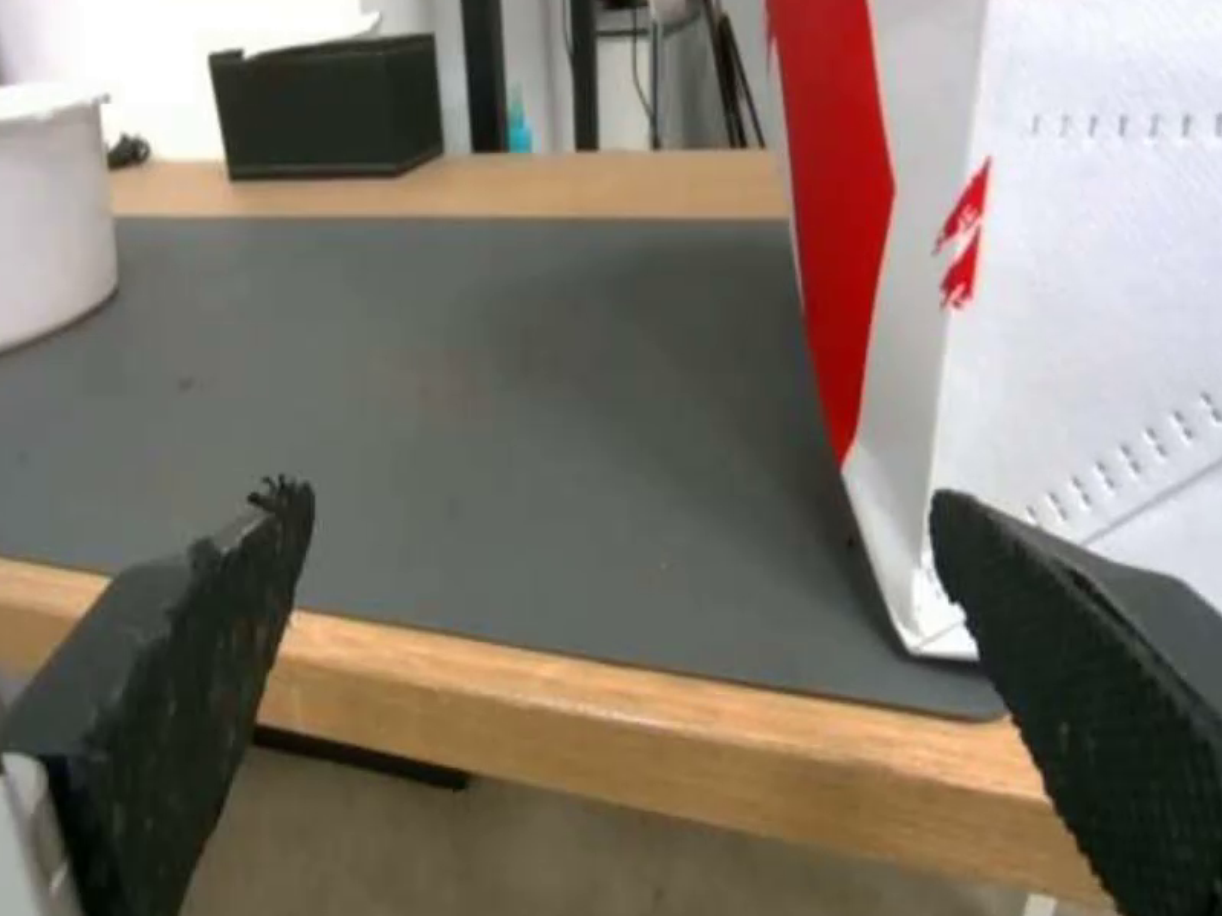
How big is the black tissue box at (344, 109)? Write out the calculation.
True size: about 23.0 cm
Opposite edges: (220, 121), (439, 101)
Size in the image = sqrt((439 - 220)^2 + (121 - 101)^2) = 220 px
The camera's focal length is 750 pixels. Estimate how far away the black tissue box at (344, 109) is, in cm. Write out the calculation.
Distance = focal length * true size / size in the image = 750 * 23.0 / 220 = 78.4 cm
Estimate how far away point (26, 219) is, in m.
0.405
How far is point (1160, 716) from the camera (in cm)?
8.0
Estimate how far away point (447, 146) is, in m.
1.054
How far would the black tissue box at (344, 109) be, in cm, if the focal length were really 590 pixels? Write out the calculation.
Distance = focal length * true size / size in the image = 590 * 23.0 / 220 = 61.7 cm
